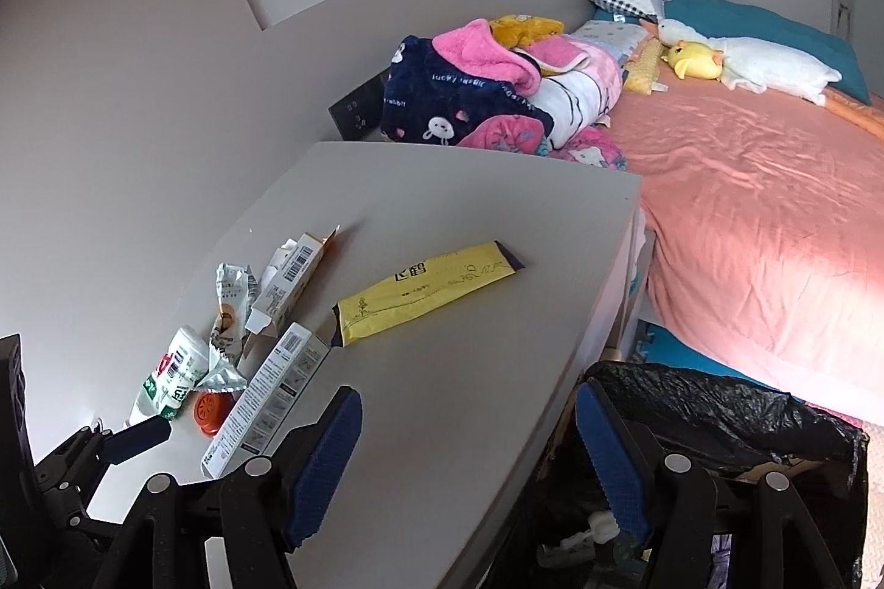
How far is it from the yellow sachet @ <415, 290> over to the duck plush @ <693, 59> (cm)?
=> 128.6 centimetres
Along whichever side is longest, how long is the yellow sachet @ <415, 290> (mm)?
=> 141 millimetres
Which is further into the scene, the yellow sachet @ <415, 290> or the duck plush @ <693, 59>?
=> the duck plush
